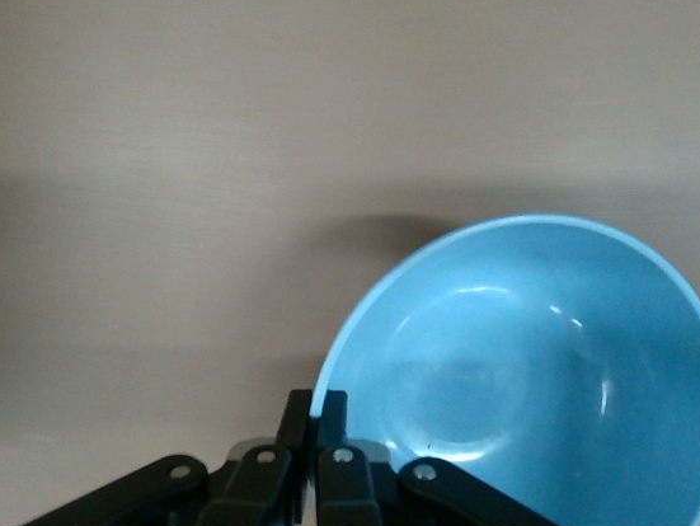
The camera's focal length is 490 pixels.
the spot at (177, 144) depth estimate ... 19.4 centimetres
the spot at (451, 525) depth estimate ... 9.9 centimetres
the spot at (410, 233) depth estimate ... 19.9 centimetres
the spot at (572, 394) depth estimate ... 18.3 centimetres
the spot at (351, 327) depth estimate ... 14.2 centimetres
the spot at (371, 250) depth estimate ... 20.0 centimetres
